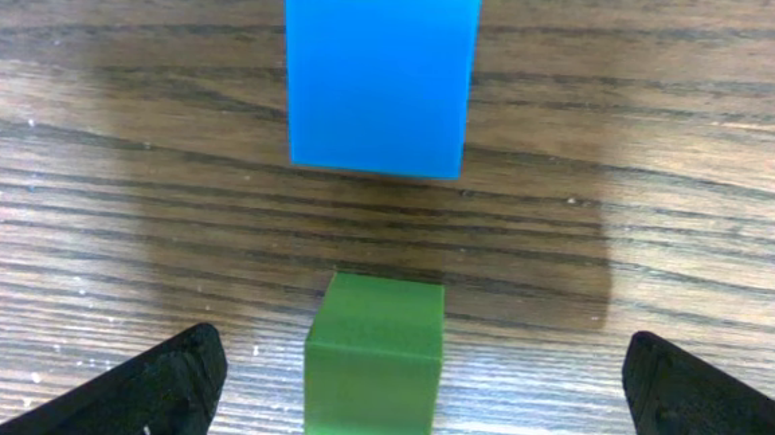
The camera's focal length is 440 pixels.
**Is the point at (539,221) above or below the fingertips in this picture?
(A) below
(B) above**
(B) above

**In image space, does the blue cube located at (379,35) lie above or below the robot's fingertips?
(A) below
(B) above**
(B) above

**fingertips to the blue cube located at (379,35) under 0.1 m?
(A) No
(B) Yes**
(B) Yes

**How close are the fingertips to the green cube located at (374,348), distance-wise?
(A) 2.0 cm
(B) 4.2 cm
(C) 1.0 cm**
(A) 2.0 cm

